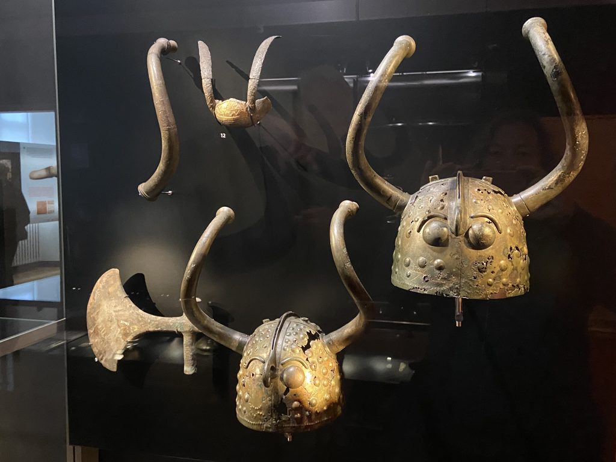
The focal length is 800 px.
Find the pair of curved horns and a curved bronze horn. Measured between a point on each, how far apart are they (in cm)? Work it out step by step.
Pair of curved horns: at (520, 199), depth: about 116.9 cm
Curved bronze horn: at (566, 116), depth: about 114.8 cm
Gap across the image: about 13.4 cm
Depth gap = 116.9 - 114.8 = 2.1 cm
Total distance = sqrt(gap across the image^2 + depth gap^2) = sqrt(13.4^2 + 2.1^2) = 13.6 cm
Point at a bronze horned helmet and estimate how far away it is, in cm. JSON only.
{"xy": [464, 207], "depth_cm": 109.7}
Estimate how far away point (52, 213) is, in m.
1.522
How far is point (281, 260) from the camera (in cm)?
138.4
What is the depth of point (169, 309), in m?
1.453
